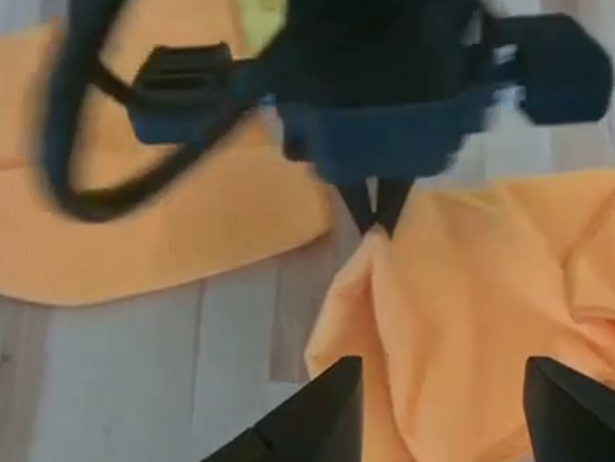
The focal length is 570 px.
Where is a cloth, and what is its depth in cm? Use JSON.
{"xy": [506, 278], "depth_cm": 33.8}
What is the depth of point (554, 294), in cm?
33.3
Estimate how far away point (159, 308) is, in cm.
35.0
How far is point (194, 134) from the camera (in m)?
0.21
